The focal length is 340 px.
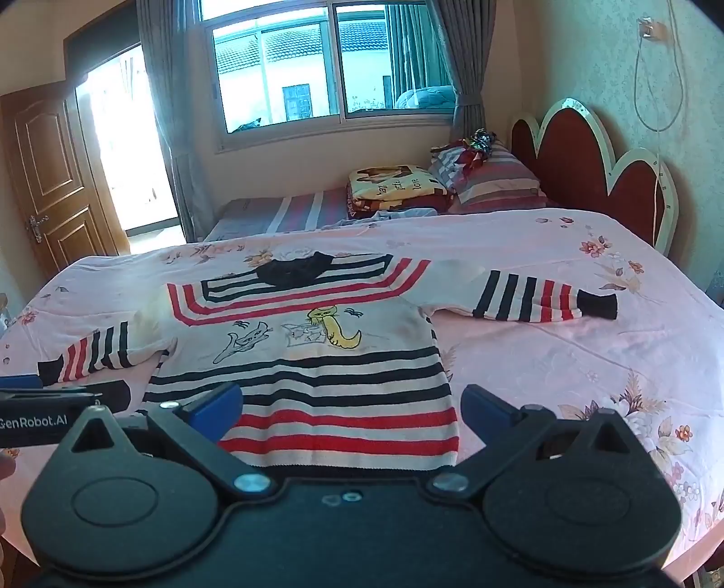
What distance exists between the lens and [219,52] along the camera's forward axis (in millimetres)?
1672

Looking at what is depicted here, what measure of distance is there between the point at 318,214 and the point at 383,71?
2.00 meters

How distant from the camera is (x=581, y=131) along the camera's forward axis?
1.17m

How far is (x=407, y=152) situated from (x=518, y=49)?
3.769ft

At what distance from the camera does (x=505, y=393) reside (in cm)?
38.4

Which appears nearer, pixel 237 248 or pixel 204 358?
pixel 204 358

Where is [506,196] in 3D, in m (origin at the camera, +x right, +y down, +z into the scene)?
(0.725, -0.529, 1.434)

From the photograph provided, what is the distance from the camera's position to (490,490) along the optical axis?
0.171ft

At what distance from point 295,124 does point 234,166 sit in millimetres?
497

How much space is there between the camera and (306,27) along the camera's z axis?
1.67m

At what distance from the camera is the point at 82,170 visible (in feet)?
5.92

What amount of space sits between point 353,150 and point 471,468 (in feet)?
7.31

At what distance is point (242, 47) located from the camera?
170.0 cm

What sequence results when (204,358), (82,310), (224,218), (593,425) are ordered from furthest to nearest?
(224,218)
(82,310)
(204,358)
(593,425)

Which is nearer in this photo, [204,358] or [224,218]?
[204,358]

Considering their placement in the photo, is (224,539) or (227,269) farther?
(227,269)

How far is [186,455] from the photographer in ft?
0.20

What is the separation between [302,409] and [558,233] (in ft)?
2.32

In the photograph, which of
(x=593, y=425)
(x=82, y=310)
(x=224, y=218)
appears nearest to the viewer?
(x=593, y=425)

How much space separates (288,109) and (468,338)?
7.117 ft

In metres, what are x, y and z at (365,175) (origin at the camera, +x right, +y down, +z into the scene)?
(0.066, -0.791, 1.905)

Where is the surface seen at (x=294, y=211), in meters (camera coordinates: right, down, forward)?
(-0.339, -0.546, 1.848)

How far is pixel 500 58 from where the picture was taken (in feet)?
5.33
